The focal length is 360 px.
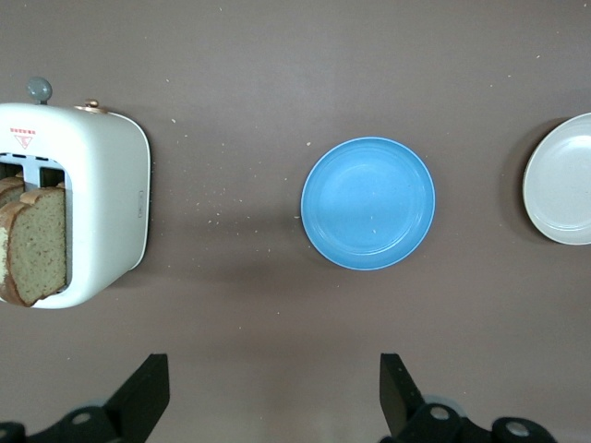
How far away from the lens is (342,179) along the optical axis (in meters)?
0.536

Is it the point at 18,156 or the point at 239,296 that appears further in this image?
the point at 239,296

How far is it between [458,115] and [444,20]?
0.132 m

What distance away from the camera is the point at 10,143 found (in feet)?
1.169

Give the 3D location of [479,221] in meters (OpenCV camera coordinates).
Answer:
(0.287, -0.007, 0.565)

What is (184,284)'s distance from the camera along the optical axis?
0.570 metres

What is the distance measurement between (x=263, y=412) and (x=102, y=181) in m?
0.475

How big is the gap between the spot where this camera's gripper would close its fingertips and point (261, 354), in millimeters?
470

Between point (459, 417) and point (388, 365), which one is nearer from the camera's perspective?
point (459, 417)

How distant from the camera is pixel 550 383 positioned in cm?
63.7

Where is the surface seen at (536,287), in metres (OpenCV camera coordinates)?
(0.398, 0.104, 0.594)

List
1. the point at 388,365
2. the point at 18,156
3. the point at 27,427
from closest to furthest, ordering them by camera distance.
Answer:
the point at 388,365 → the point at 18,156 → the point at 27,427

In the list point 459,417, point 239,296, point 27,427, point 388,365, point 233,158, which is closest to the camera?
point 459,417

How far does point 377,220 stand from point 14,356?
2.082ft

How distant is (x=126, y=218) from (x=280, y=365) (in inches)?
13.77

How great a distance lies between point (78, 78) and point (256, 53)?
25.1 cm

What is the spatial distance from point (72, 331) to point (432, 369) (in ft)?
2.008

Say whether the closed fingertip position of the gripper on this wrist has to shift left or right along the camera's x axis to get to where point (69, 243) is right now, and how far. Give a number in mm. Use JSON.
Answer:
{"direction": "left", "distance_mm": 237}

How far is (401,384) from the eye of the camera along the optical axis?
12.2 centimetres

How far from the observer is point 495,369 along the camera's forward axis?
0.627 metres

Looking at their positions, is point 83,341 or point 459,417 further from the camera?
point 83,341

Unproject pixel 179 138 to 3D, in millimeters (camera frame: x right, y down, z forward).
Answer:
(-173, -126, 519)

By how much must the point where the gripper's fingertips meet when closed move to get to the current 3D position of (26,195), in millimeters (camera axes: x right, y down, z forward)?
(-247, -91, 171)

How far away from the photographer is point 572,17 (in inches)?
19.81

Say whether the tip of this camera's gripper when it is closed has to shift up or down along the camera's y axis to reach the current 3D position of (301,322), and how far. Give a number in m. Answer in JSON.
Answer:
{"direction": "down", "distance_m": 0.099}

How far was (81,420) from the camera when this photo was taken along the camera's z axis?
0.101 m

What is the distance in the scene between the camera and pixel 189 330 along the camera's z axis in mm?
589
